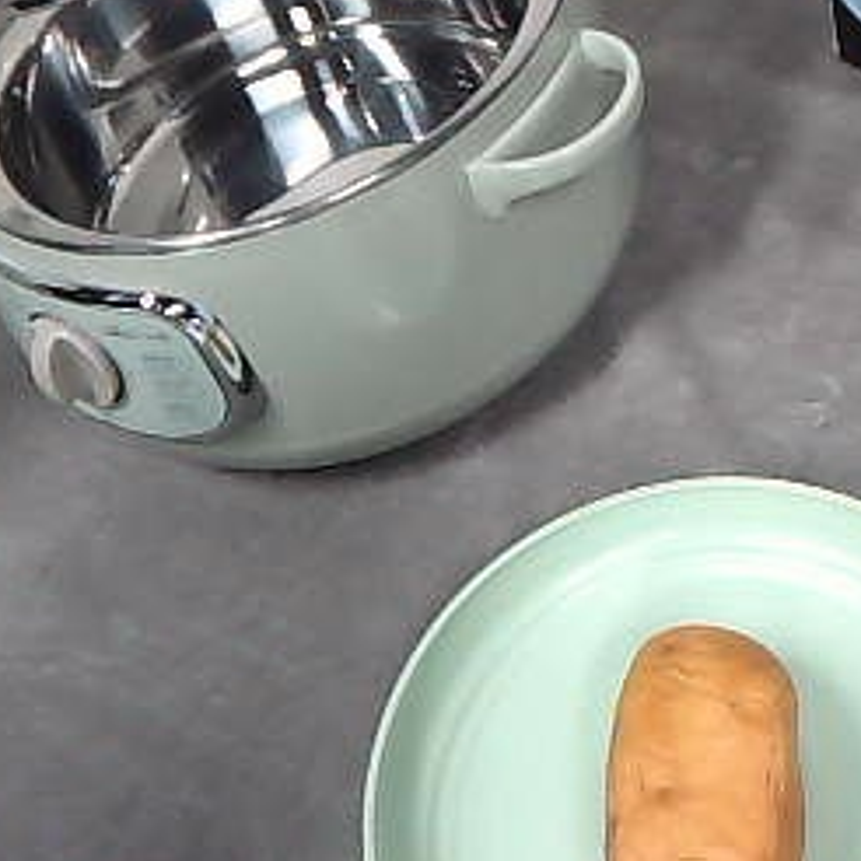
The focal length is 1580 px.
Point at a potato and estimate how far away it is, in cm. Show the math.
Location: (708, 785)
Edges: (607, 789), (799, 789)
Apparent span = 799 - 607 = 192 px
Real span: about 5.1 cm
Depth = focal length * real span / apparent span = 1580 * 5.1 / 192 = 42.0 cm
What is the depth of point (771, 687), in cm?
43.6
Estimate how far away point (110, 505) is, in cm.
60.7
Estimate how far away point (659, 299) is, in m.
0.606
